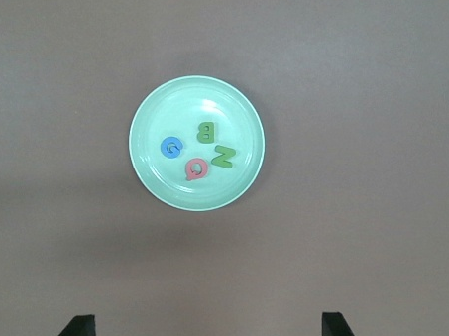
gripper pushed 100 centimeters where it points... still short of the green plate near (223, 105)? No.
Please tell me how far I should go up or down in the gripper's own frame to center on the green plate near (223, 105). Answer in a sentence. Shift 12.4 centimeters up to line up.
